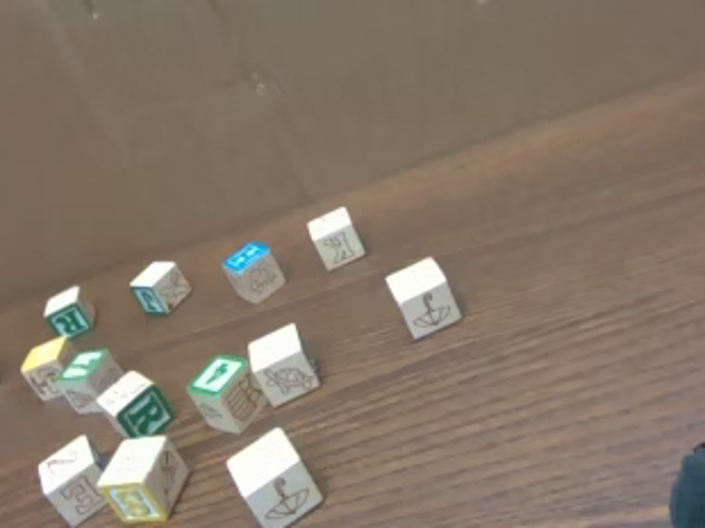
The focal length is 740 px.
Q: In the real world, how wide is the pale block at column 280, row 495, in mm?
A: 29 millimetres.
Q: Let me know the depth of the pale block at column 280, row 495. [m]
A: 0.333 metres.
